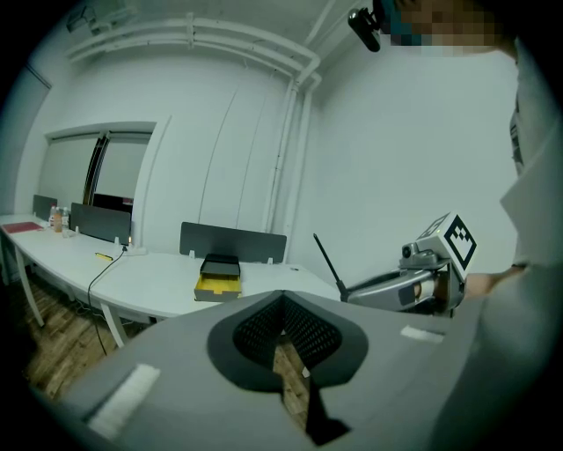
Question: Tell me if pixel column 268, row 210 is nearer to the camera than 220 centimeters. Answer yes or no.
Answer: Yes

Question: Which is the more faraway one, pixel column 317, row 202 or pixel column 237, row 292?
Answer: Pixel column 317, row 202

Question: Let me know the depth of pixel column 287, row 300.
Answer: 9.6 centimeters

